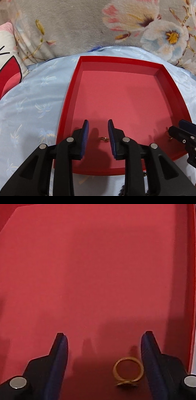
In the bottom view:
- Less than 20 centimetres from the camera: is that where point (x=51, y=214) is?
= no
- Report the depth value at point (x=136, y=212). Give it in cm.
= 22.1
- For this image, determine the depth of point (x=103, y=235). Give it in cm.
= 21.8
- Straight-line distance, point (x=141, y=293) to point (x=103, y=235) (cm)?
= 7.8
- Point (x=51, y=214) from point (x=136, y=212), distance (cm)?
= 10.6
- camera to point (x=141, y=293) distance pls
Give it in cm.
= 17.8
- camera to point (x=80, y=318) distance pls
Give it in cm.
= 18.1
